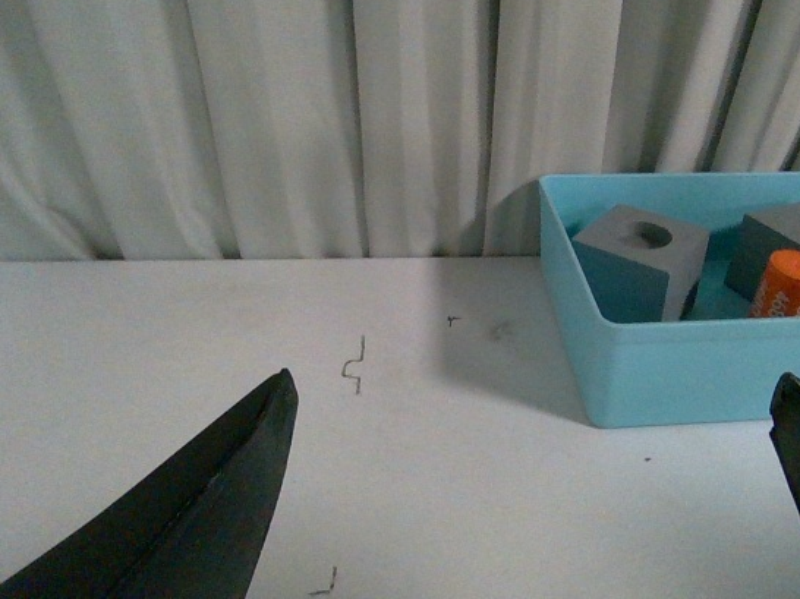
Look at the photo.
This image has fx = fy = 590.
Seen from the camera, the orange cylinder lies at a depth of 43 centimeters.
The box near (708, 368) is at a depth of 40 centimeters.
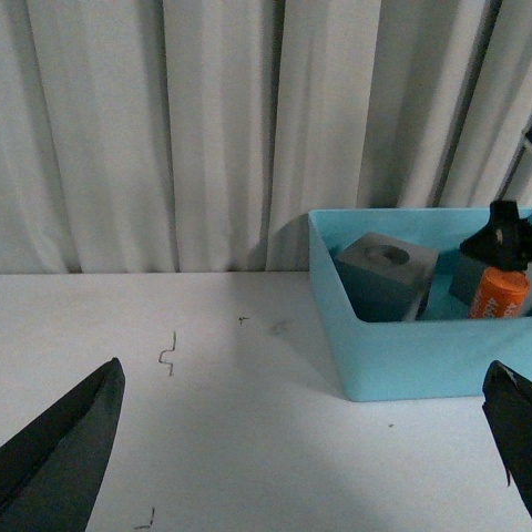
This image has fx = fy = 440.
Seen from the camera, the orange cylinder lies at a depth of 43 centimeters.
